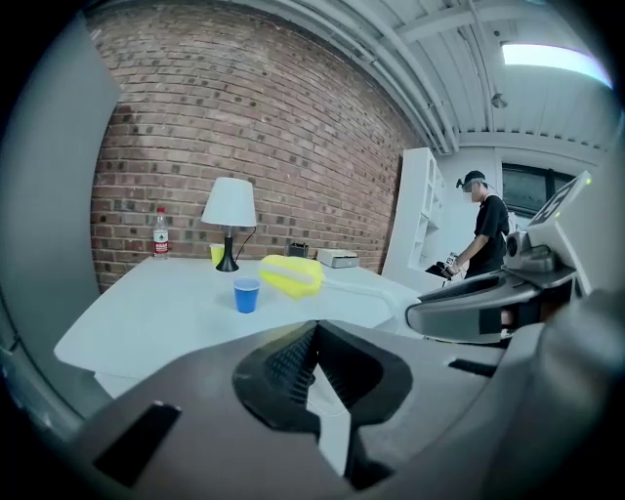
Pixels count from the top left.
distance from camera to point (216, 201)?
approximately 44.5 cm
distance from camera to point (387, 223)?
approximately 139.3 cm
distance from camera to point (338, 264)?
approximately 86.2 cm
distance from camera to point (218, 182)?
approximately 45.0 cm
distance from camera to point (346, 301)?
approximately 50.0 cm
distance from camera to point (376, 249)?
approximately 138.4 cm
